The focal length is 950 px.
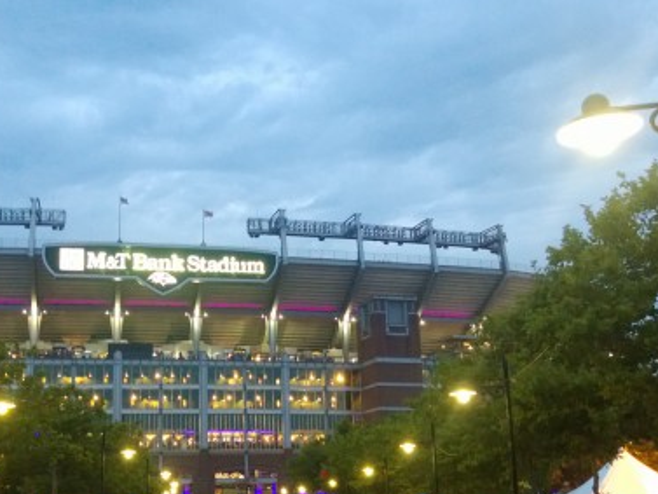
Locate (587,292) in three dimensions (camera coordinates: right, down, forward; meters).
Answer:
(5.63, 1.00, 21.22)

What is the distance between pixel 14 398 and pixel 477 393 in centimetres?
2380

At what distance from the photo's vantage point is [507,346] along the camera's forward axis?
1236 inches

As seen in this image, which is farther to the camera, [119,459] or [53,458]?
[119,459]

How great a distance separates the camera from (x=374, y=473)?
65243mm

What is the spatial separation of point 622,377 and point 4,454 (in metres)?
31.7

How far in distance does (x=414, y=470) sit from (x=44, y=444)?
19.9 metres

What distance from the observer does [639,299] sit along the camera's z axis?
20521 millimetres

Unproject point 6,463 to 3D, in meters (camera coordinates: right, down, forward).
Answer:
(-15.50, 10.40, 44.09)

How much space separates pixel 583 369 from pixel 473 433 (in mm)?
13032

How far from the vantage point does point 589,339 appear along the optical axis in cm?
2060

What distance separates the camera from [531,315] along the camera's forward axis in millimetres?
25835

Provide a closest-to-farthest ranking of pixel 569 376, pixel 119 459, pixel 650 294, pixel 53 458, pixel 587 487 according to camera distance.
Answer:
pixel 650 294 < pixel 569 376 < pixel 587 487 < pixel 53 458 < pixel 119 459

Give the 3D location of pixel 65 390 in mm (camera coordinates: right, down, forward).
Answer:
(-14433, 7842, 50653)

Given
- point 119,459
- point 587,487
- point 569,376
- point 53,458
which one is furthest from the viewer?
point 119,459

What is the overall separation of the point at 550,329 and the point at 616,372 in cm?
222

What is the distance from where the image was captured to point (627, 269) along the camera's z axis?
21563mm

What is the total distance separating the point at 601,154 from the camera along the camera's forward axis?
9.07 m

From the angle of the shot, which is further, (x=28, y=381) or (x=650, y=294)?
(x=28, y=381)

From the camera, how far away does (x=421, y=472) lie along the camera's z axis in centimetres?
5100

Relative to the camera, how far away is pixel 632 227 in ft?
71.3

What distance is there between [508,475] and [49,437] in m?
22.9

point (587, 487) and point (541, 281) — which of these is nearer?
point (541, 281)
